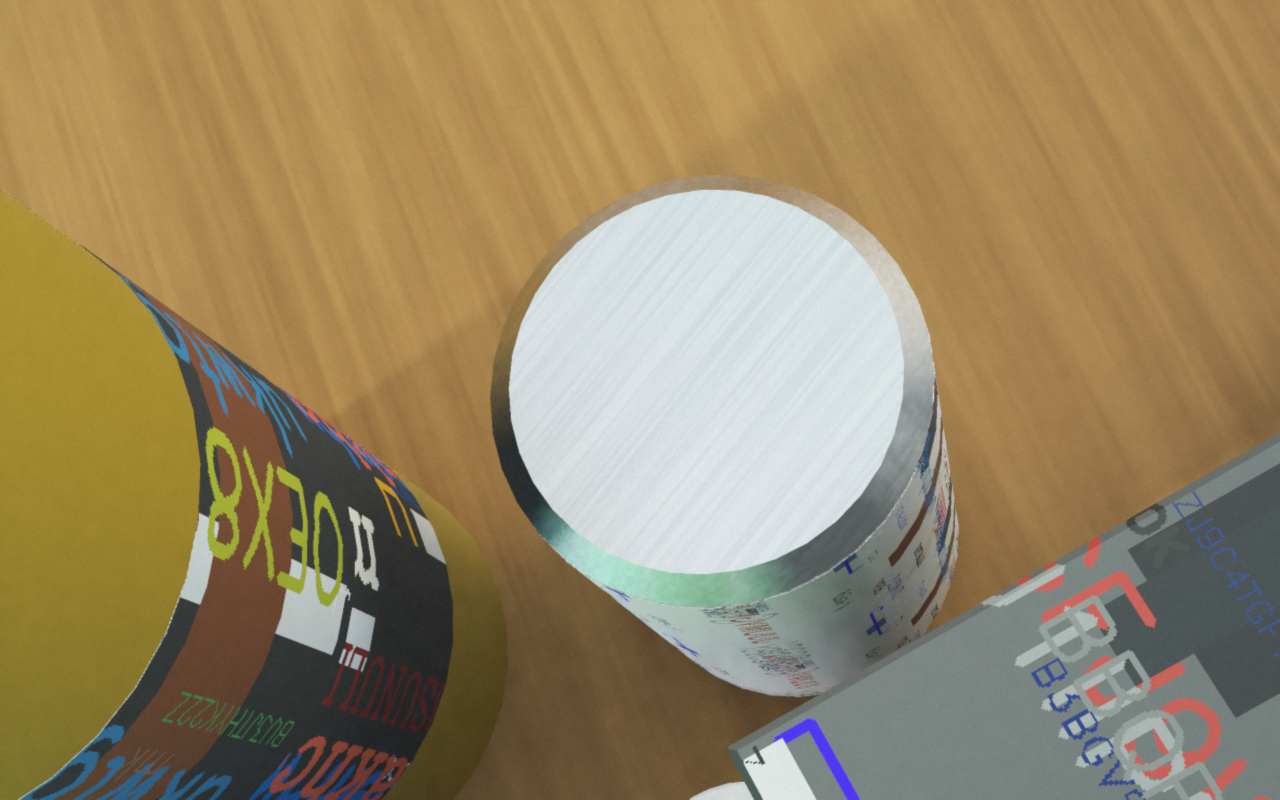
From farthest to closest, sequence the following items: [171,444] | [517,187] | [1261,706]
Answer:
[517,187] → [171,444] → [1261,706]

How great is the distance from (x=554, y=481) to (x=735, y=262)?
0.137 feet

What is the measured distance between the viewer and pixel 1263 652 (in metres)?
0.152

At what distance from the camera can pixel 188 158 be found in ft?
1.430

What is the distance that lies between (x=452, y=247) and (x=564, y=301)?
0.146m

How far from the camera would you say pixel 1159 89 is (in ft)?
1.294

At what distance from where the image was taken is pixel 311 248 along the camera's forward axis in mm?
423

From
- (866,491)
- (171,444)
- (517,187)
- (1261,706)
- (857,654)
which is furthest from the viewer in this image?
(517,187)

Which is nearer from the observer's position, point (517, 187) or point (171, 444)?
point (171, 444)

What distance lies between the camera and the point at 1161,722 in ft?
0.500

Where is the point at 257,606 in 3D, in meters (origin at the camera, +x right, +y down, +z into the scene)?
(-0.054, 0.029, 0.262)

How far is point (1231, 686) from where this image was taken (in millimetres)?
152

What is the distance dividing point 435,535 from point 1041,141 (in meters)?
0.155

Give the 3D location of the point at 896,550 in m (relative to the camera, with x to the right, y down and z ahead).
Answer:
(0.039, 0.023, 0.284)

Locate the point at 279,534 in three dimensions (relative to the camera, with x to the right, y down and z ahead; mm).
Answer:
(-52, 20, 269)

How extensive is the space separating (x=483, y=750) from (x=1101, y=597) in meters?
0.245

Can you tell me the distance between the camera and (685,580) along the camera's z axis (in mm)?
262

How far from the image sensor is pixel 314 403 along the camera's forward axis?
1.355 feet

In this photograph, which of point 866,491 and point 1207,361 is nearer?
point 866,491

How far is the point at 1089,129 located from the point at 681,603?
7.13 inches

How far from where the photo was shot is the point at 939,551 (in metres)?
0.330

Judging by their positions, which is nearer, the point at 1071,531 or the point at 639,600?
the point at 639,600

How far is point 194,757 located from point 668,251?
0.100 metres
